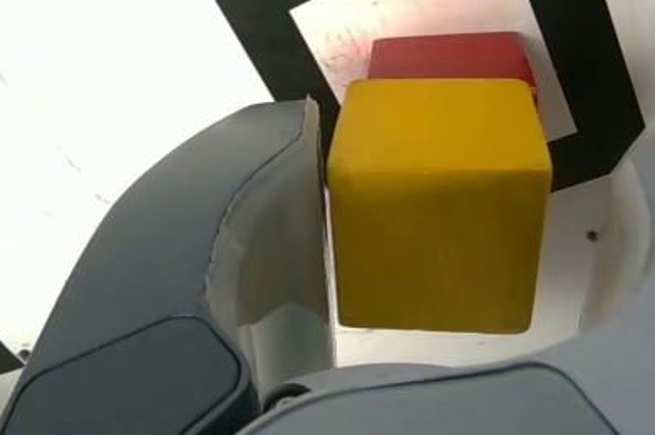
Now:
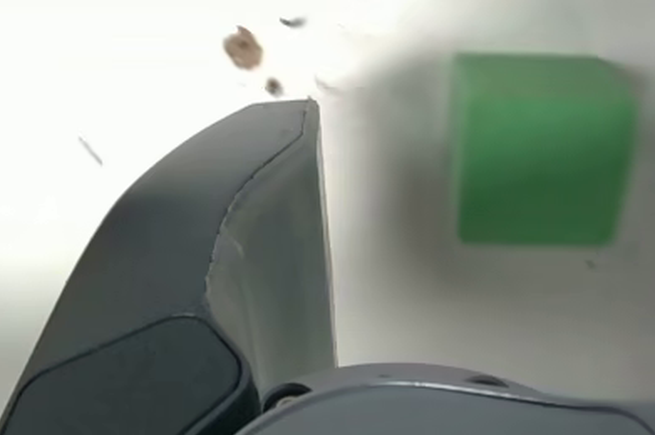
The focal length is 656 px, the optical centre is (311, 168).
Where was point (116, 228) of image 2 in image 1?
on the gripper
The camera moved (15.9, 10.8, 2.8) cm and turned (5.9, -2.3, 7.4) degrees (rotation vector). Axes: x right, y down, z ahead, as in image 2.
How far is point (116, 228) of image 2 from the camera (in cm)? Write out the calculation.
Same point in image 1: it moves with the camera, so can't triangulate
Estimated depth ≈ 9.0 cm
